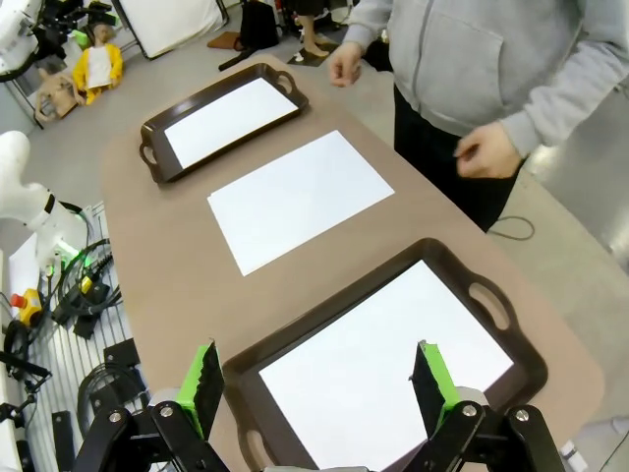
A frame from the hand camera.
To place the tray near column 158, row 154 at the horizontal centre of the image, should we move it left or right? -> Right.
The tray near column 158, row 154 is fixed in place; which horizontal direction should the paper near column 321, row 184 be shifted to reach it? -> Left.
